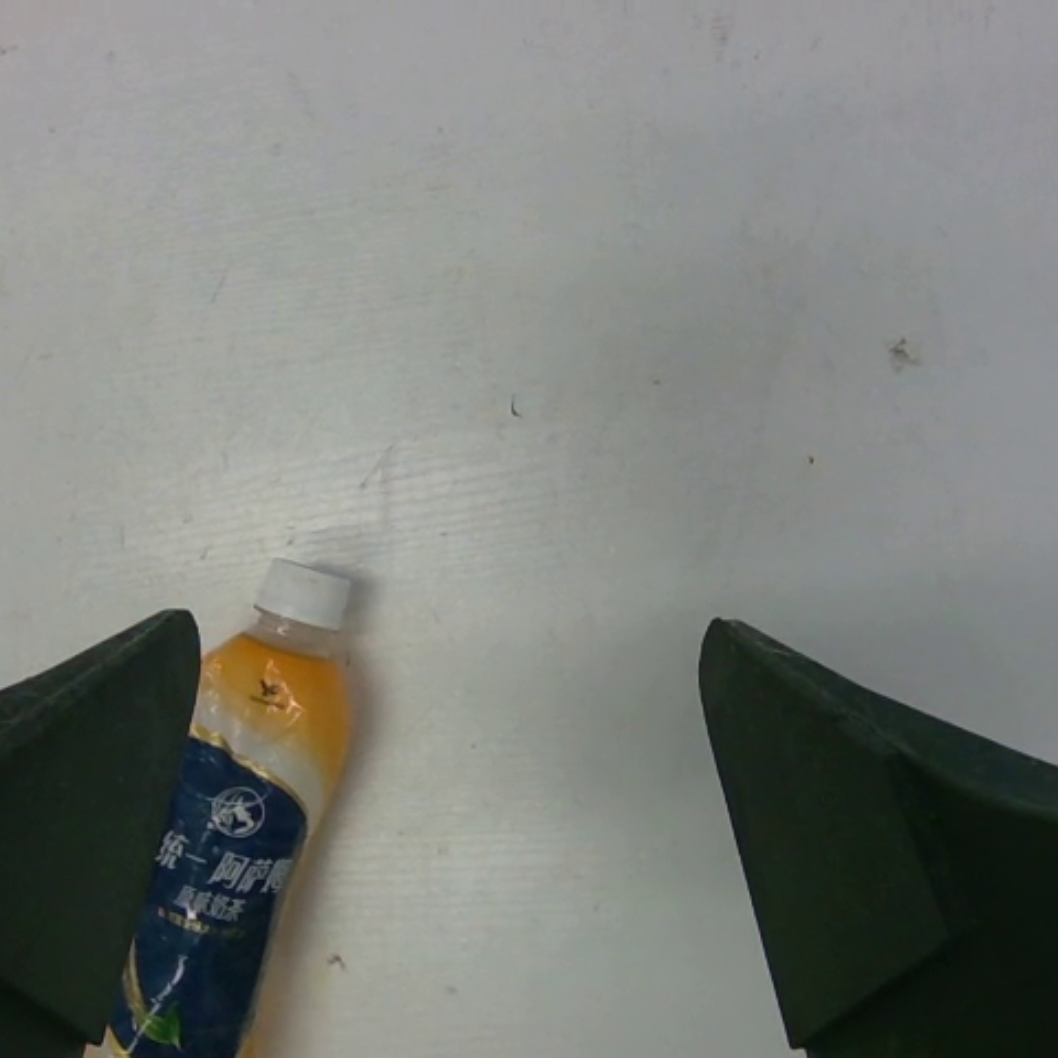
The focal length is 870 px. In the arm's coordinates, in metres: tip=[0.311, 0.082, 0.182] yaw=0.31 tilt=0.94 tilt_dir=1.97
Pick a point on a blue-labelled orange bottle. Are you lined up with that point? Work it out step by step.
Blue-labelled orange bottle: pixel (241, 838)
Where the gripper would land if lowered straight down: (516, 606)
Error right in the image ≈ -0.087 m
Error up in the image ≈ -0.075 m
Image right, in the arm's axes = (cos(yaw), sin(yaw)) = (cos(0.31), sin(0.31)) = (0.952, 0.305)
Image up, in the arm's axes = (-sin(yaw), cos(yaw)) = (-0.305, 0.952)
Move = error right × image right + error up × image up = -0.087 × (0.952, 0.305) + (-0.075) × (-0.305, 0.952) = (-0.060, -0.098) m
New position = tip + move = (0.311, 0.082) + (-0.060, -0.098) = (0.251, -0.016) m
Distance to move = √((-0.060)² + (-0.098)²) = 0.115 m
Lined up (within 0.02 m)? 0.115 ≥ 0.02, so no
